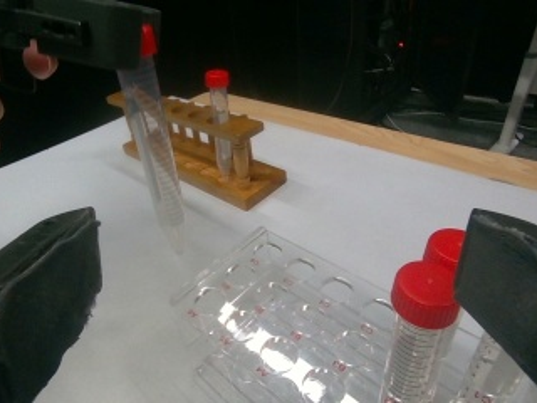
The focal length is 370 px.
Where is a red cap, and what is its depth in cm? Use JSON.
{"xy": [423, 303], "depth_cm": 11.3}
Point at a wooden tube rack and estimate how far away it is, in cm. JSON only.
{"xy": [255, 180], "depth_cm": 39.3}
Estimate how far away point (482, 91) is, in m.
1.815
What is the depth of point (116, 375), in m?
0.245
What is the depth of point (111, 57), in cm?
13.8
